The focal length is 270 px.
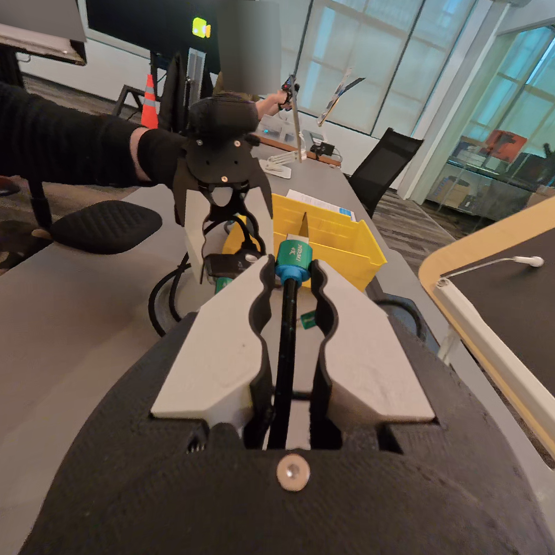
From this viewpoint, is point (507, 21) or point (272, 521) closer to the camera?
point (272, 521)

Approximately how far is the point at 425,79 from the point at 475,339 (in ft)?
18.714

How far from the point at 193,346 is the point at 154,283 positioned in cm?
39.5

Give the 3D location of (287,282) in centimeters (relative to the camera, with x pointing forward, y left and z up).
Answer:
(13.5, -0.6, -0.3)

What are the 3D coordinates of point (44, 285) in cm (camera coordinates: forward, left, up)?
(38.4, 31.4, -1.3)

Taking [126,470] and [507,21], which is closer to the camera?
[126,470]

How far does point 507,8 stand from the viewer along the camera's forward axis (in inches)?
142.12

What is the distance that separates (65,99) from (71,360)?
17.253 ft

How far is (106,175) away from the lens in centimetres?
38.8

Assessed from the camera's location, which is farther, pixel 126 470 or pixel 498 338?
pixel 498 338

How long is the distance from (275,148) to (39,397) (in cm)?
183.9

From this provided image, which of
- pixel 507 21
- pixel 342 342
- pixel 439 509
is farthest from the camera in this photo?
pixel 507 21

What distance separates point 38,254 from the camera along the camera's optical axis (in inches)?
16.94

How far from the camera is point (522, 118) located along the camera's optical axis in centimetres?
417.0

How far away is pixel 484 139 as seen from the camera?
4389 millimetres

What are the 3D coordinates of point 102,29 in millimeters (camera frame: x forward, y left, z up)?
(3079, 1831, 2599)

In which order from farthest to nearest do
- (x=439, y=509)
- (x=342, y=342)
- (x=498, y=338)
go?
1. (x=498, y=338)
2. (x=342, y=342)
3. (x=439, y=509)

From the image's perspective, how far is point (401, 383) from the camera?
0.222 feet

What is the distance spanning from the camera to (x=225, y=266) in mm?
293

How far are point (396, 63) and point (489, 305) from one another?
5.515 metres

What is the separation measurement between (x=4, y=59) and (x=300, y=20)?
4.889 m

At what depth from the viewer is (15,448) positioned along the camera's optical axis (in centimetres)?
23.2

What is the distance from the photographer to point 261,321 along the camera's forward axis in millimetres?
104
